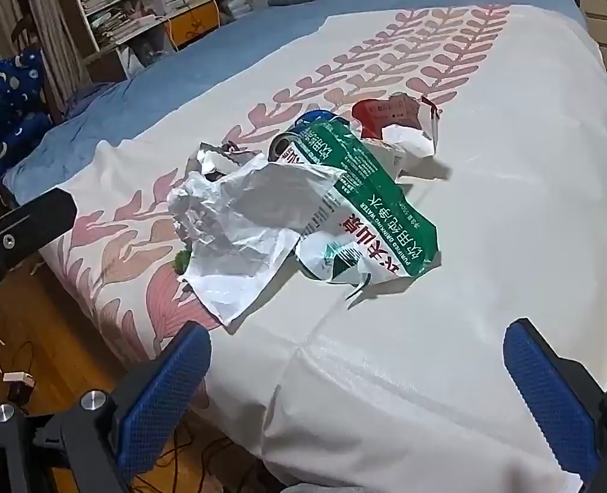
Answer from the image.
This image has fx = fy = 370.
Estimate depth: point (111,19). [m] 1.797 meters
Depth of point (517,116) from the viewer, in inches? 11.9 inches
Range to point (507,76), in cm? 37.2 centimeters
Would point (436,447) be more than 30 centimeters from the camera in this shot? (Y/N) N
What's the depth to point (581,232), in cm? 19.5 centimeters
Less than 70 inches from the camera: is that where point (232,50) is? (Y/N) Y
